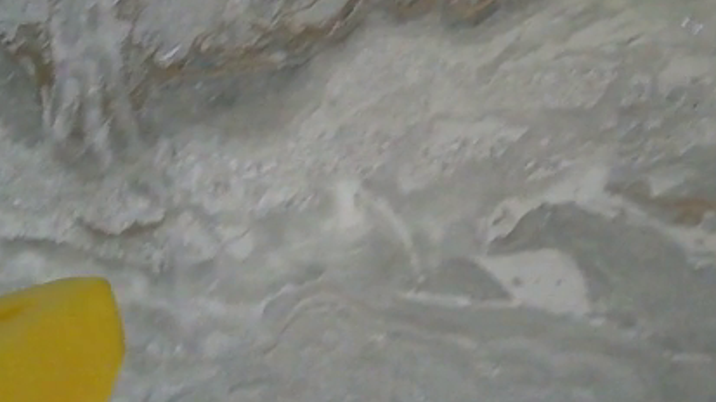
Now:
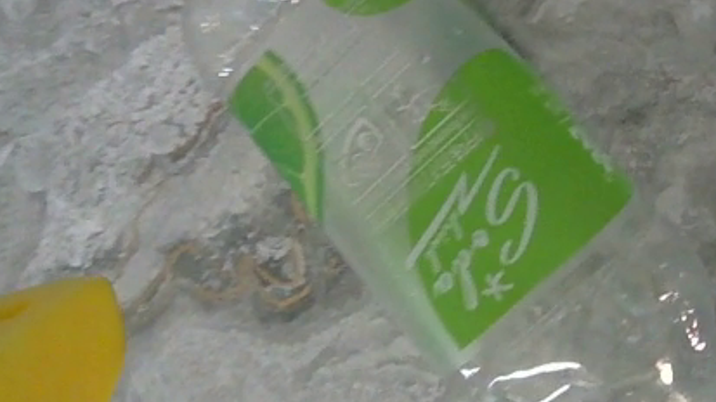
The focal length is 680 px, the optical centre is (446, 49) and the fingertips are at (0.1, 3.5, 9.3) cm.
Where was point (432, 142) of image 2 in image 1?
out of view
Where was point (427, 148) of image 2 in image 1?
out of view
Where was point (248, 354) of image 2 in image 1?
[436, 56]
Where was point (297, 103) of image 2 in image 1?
out of view
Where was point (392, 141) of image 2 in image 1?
out of view
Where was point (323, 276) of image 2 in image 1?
out of view
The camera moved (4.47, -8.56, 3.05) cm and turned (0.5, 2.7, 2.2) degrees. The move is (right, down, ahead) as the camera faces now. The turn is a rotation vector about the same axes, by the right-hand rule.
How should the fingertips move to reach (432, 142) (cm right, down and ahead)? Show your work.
Match in image 1: out of view, so can't triangulate
Depth by eye ≈ 13.1 cm
Right of the camera = (x − centre x) × depth ÷ focal length = (432 − 446) × 13.1 ÷ 680 = -0.3 cm
Down from the camera = (y − centre y) × depth ÷ focal length = (142 − 49) × 13.1 ÷ 680 = 1.8 cm
Offset = (right, down, depth) − fingertips = (-0.3, 1.8, 13.1) − (0.1, 3.5, 9.3) = (-0.4, -1.7, 3.8) cm
Is that point where the fingertips would close? no
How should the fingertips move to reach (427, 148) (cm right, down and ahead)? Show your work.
Match in image 1: out of view, so can't triangulate
Depth by eye ≈ 13.1 cm
Right of the camera = (x − centre x) × depth ÷ focal length = (427 − 446) × 13.1 ÷ 680 = -0.4 cm
Down from the camera = (y − centre y) × depth ÷ focal length = (148 − 49) × 13.1 ÷ 680 = 1.9 cm
Offset = (right, down, depth) − fingertips = (-0.4, 1.9, 13.1) − (0.1, 3.5, 9.3) = (-0.5, -1.6, 3.8) cm
Is that point where the fingertips would close? no
